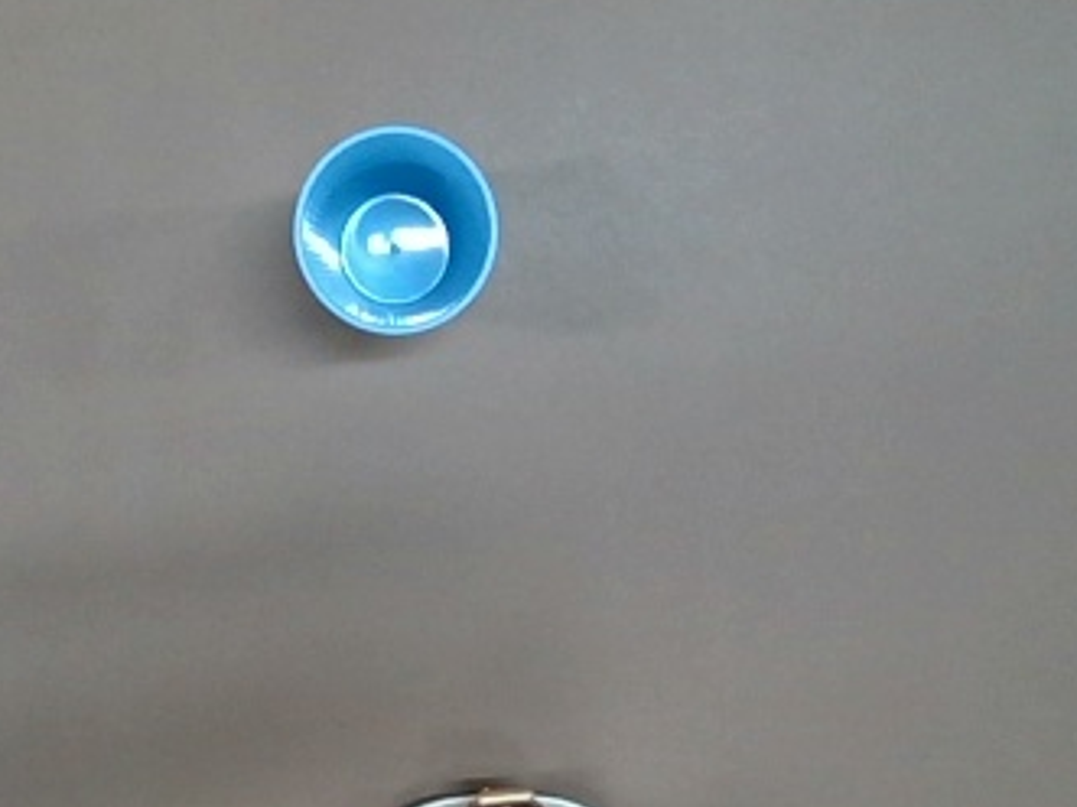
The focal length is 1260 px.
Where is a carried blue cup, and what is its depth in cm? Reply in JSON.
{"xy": [398, 222], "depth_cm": 59.0}
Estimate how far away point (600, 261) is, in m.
0.613
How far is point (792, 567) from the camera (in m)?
0.636
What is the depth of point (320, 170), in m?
0.542
